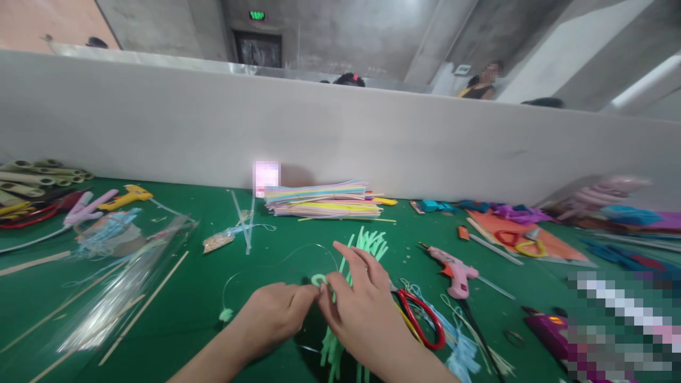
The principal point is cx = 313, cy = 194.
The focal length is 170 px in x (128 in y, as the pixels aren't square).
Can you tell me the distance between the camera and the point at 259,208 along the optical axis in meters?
0.506

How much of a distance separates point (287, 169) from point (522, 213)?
2.622 ft

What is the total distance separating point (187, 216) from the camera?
0.448 m

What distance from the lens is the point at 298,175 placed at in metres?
0.520

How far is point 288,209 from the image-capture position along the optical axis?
475 mm

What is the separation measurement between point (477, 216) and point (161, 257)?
90.3cm

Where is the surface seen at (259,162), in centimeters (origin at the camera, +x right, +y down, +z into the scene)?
(-16.2, -12.6, 50.7)

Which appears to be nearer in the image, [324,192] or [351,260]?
[351,260]

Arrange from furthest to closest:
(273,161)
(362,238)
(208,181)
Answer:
(208,181) → (273,161) → (362,238)

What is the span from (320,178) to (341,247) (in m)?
0.322

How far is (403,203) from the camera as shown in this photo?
2.004ft

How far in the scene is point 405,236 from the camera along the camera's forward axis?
0.464m

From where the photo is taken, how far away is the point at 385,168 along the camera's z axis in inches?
20.44

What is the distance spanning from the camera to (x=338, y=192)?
51.0 centimetres

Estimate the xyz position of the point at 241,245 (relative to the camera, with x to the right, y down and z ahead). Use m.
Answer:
(-0.163, 0.156, 0.386)

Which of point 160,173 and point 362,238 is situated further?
point 160,173

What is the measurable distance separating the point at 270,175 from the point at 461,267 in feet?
1.813

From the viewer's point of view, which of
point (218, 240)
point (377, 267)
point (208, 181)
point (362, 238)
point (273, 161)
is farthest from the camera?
point (208, 181)

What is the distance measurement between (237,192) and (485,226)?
0.803 metres

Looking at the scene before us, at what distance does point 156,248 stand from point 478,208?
3.074ft

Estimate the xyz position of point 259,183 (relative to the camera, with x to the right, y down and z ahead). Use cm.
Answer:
(-16.8, -4.4, 52.3)

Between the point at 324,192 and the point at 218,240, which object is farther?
the point at 324,192

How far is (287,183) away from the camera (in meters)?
0.541
